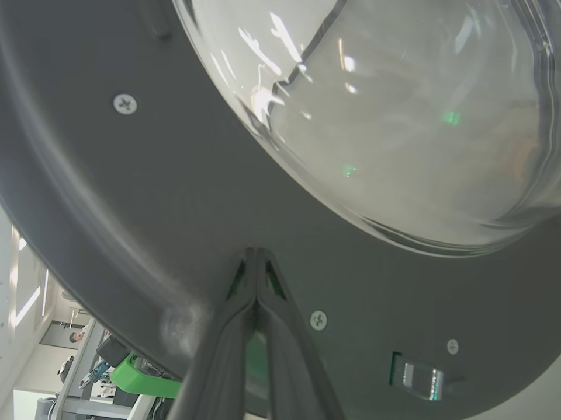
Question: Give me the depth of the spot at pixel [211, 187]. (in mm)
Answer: about 129 millimetres

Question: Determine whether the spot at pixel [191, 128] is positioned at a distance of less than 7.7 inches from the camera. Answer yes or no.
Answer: yes

